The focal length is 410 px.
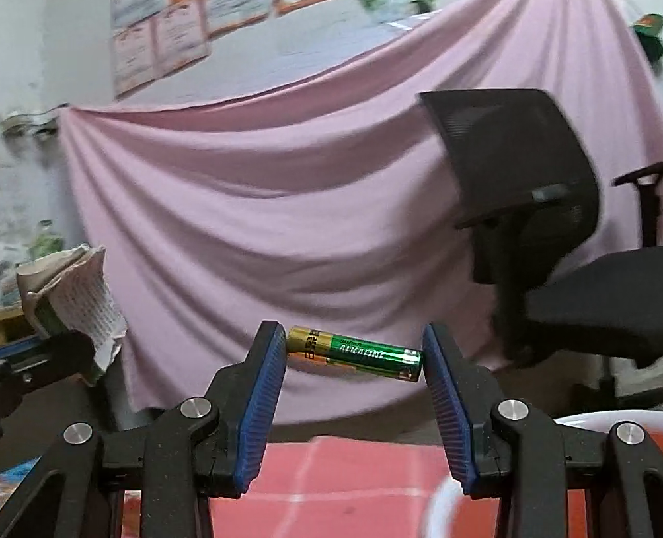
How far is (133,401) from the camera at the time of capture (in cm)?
114.1

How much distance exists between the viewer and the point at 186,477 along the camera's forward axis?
6.4cm

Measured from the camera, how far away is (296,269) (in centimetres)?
107.3

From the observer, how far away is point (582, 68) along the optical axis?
897mm

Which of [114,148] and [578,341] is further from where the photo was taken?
[114,148]

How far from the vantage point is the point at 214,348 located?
113.9 cm

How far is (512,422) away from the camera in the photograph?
71 mm

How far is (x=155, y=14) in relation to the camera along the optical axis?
3.813ft

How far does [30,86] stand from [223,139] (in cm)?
101.3

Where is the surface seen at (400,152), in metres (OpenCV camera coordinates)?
(0.185, -0.311, 1.044)

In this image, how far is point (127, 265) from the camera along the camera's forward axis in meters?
1.146

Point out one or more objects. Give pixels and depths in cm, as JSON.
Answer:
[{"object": "table", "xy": [326, 499], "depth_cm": 31.6}, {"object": "battery", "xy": [356, 354], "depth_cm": 11.9}]

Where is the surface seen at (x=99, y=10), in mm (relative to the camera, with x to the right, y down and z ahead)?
(-970, -1017, 1203)

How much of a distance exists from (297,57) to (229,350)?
2.908 ft

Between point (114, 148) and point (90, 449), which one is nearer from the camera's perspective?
point (90, 449)

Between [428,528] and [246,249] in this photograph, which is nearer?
[428,528]

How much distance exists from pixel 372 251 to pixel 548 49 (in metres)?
0.787

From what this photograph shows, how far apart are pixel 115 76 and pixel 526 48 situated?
1391 mm
